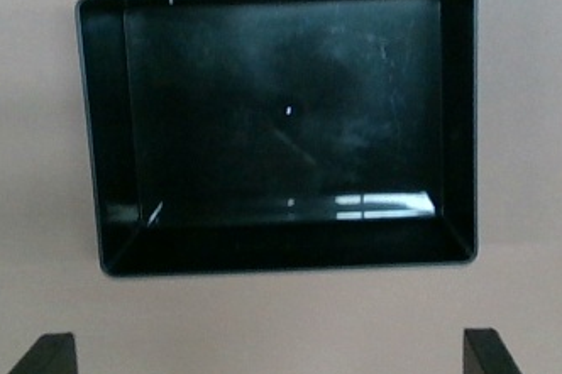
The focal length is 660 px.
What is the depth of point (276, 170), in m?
0.64
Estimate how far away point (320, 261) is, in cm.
56.4
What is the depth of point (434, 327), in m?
0.67
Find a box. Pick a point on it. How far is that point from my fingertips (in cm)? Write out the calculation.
Where the fingertips would meet: at (270, 340), depth ≈ 16.4 cm
Box: at (109, 134), depth ≈ 57.1 cm
Forward = object depth - fingertip depth = 57.1 - 16.4 = 40.7 cm
Right of the fingertips ≈ -16.8 cm
Down from the fingertips ≈ -3.2 cm
Straight-line distance = √(forward² + right² + down²) = √(40.7² + (-16.8)² + (-3.2)²) = 44.1 cm
